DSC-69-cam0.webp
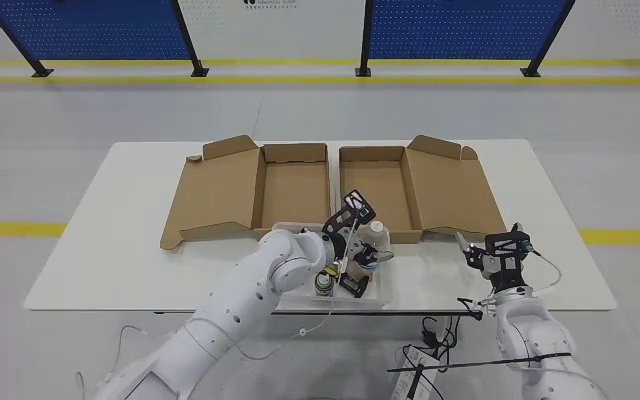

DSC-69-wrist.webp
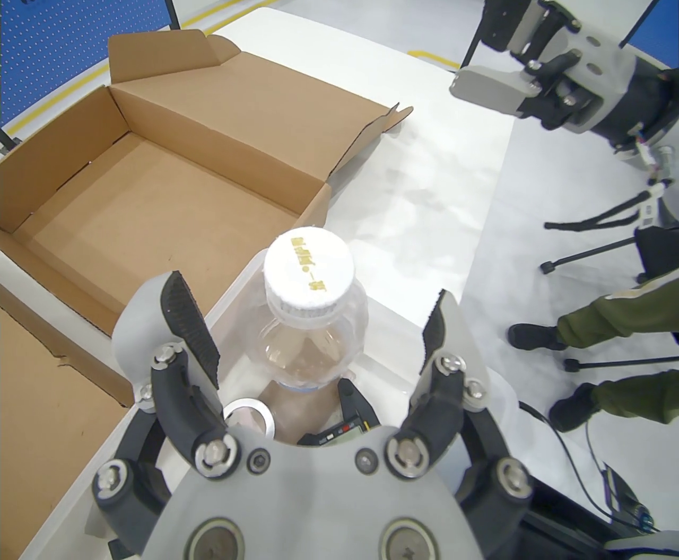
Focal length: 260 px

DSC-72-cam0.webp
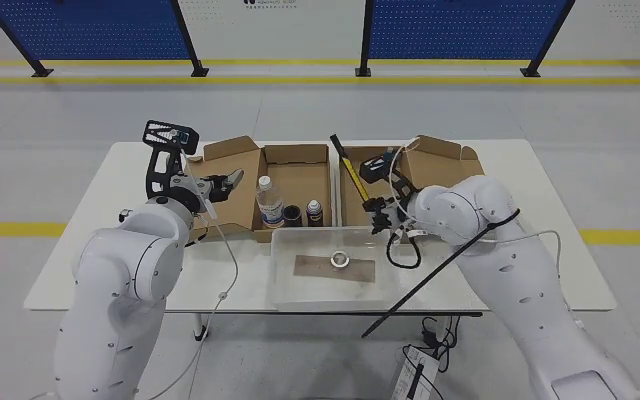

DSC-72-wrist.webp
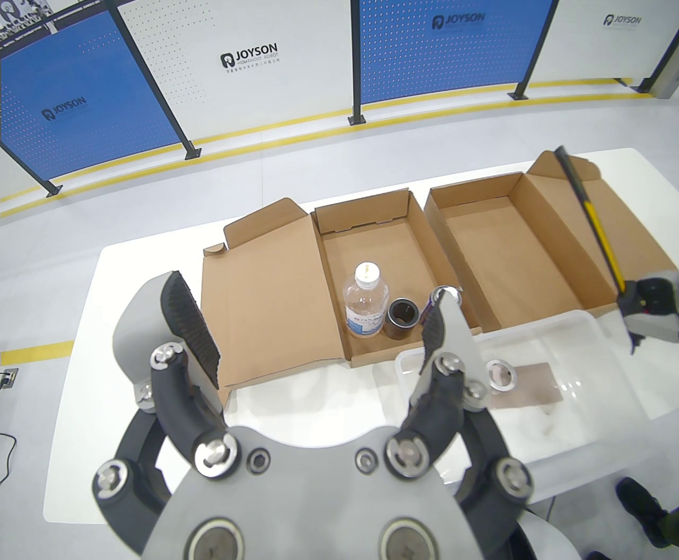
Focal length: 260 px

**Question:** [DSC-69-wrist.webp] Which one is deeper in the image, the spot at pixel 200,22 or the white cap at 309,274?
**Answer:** the spot at pixel 200,22

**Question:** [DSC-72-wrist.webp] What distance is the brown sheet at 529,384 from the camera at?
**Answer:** 39.3cm

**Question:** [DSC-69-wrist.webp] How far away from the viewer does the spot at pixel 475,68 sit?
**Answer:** 15.1cm

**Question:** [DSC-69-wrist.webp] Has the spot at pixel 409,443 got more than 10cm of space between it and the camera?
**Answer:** no

